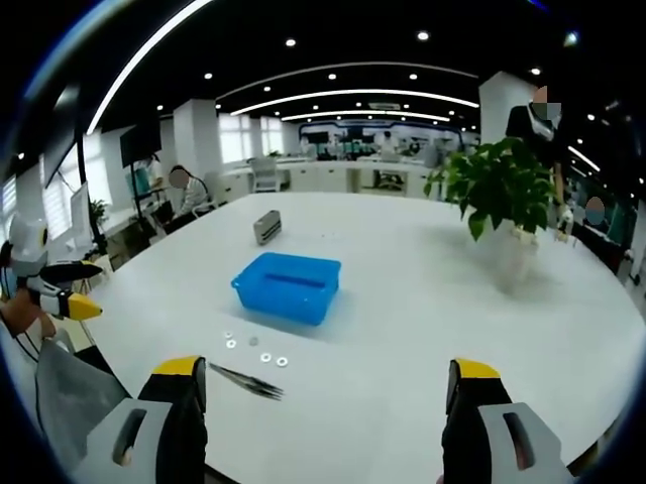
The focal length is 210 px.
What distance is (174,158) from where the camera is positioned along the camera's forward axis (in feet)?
11.197

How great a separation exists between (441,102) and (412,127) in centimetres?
112.2

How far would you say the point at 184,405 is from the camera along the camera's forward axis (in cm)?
5.2

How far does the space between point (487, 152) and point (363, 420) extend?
2.031ft

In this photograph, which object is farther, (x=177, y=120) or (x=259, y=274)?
(x=177, y=120)

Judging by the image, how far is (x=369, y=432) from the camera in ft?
0.572

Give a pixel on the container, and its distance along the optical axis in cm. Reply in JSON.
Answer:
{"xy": [288, 285], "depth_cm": 41.6}

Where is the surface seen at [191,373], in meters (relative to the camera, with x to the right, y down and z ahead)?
(-0.061, 0.052, 0.073)

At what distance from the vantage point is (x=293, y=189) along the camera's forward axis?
2841 mm

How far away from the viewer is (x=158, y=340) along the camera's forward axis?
27.8 cm

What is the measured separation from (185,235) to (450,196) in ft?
3.037

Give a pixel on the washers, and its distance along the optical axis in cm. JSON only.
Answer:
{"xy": [264, 357], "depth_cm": 27.2}

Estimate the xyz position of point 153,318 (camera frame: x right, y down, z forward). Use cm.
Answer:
(-35.3, 12.2, 32.4)

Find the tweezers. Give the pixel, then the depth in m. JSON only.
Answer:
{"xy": [247, 381], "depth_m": 0.236}

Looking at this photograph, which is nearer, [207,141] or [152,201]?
[152,201]

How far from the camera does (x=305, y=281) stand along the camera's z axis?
422 millimetres

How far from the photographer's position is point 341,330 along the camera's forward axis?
1.034 ft

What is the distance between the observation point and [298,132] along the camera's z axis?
5.308 metres

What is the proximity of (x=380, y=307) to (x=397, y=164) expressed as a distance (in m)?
2.901

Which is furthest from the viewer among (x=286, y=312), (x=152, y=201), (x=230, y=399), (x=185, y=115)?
(x=185, y=115)
